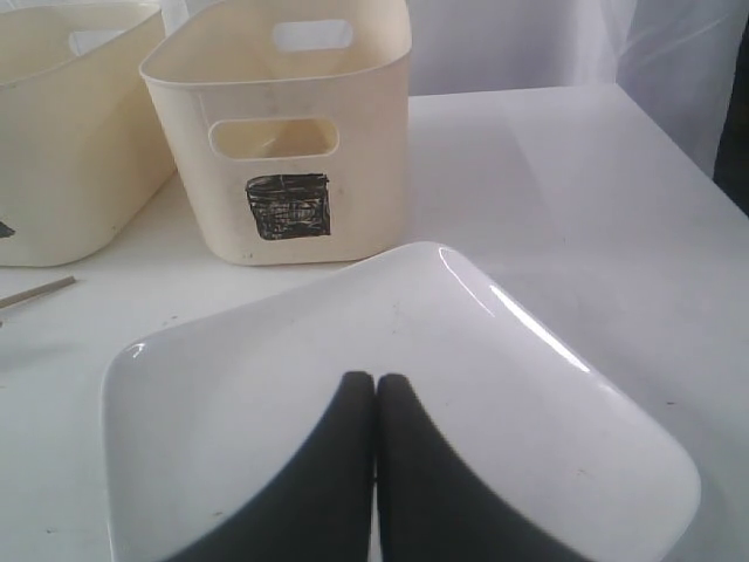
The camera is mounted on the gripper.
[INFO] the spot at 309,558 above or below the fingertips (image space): below
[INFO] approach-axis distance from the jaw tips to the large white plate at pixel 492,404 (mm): 162
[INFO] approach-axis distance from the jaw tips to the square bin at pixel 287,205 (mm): 265
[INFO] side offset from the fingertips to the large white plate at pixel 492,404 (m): right 0.07
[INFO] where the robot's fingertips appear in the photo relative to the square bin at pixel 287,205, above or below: below
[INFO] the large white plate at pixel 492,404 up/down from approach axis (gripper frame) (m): down 0.11
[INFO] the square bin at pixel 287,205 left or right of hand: left
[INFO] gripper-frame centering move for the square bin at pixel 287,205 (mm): left 53, down 29
